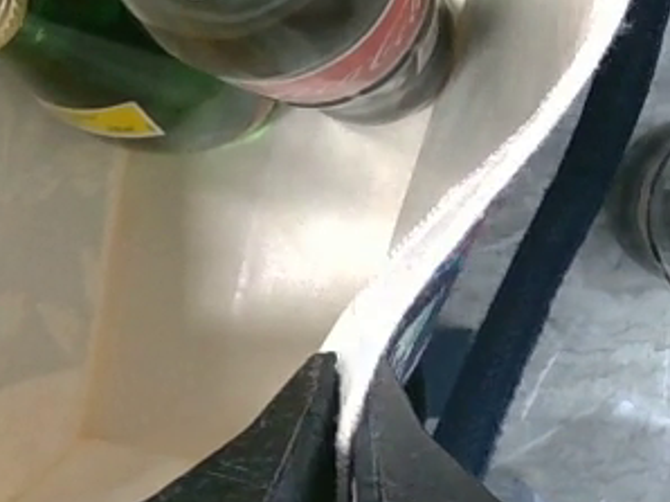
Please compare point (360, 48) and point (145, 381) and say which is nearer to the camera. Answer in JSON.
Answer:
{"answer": "point (360, 48)"}
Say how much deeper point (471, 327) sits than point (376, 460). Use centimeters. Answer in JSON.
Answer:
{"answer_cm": 26}
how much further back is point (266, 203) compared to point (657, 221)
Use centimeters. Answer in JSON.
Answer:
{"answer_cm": 13}
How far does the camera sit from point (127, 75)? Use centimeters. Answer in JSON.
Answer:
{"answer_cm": 24}
